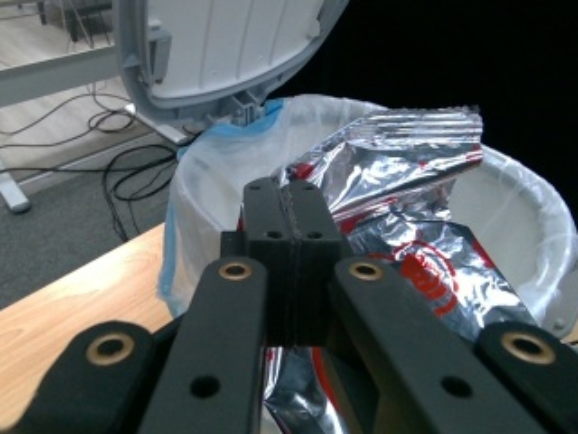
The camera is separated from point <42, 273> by 47.4 in.
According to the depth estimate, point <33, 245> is 50.7 in from the camera.
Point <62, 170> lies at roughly 63.7 in from the camera.
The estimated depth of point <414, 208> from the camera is 5.0 in.
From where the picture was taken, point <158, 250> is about 19.5 in away.
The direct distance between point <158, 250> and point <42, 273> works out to 37.8 in.
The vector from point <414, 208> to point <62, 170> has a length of 71.6 in.
